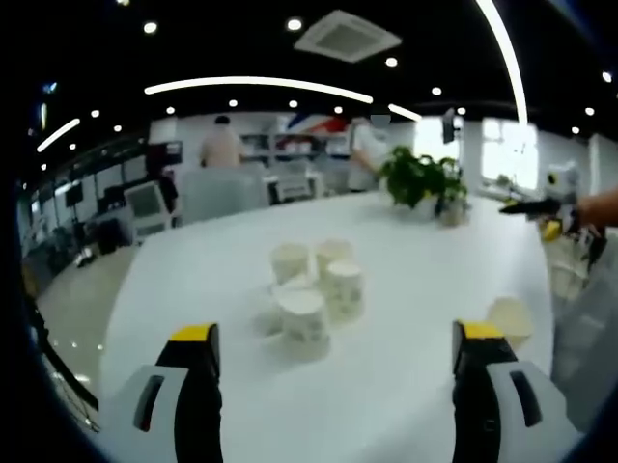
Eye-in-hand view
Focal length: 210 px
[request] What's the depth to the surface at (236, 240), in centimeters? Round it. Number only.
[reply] 62
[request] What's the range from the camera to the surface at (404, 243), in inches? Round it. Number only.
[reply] 23
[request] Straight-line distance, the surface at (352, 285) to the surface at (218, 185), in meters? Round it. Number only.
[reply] 0.92
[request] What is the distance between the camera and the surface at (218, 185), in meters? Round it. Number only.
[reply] 0.91
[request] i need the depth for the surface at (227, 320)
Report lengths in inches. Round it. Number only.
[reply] 11
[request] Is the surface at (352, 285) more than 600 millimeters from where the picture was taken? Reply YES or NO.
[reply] NO
